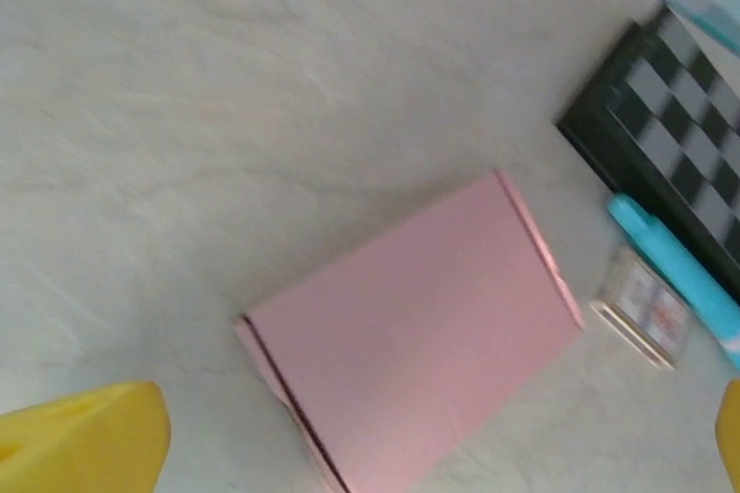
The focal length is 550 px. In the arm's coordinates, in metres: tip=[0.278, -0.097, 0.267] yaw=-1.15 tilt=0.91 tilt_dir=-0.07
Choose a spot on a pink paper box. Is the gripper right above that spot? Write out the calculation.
Pink paper box: at (392, 353)
Where the gripper would land: (203, 391)
Gap right in the image ≈ 0.095 m
Gap up in the image ≈ 0.021 m
Image right, in the arm's axes = (cos(yaw), sin(yaw)) = (cos(-1.15), sin(-1.15)) = (0.408, -0.913)
Image up, in the arm's axes = (-sin(yaw), cos(yaw)) = (0.913, 0.408)
Move = gap right × image right + gap up × image up = 0.095 × (0.408, -0.913) + 0.021 × (0.913, 0.408) = (0.058, -0.078) m
Target = tip + move = (0.278, -0.097) + (0.058, -0.078) = (0.336, -0.175) m
Distance to move = √(0.058² + (-0.078)²) = 0.097 m
Lined up (within 0.02 m)? 0.097 ≥ 0.02, so no
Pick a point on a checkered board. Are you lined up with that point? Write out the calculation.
Checkered board: at (658, 123)
Where the gripper would land: (203, 391)
Gap right in the image ≈ 0.336 m
Gap up in the image ≈ 0.219 m
Image right, in the arm's axes = (cos(yaw), sin(yaw)) = (cos(-1.15), sin(-1.15)) = (0.408, -0.913)
Image up, in the arm's axes = (-sin(yaw), cos(yaw)) = (0.913, 0.408)
Move = gap right × image right + gap up × image up = 0.336 × (0.408, -0.913) + 0.219 × (0.913, 0.408) = (0.337, -0.217) m
Target = tip + move = (0.278, -0.097) + (0.337, -0.217) = (0.615, -0.314) m
Distance to move = √(0.337² + (-0.217)²) = 0.401 m
Lined up (within 0.02 m)? 0.401 ≥ 0.02, so no
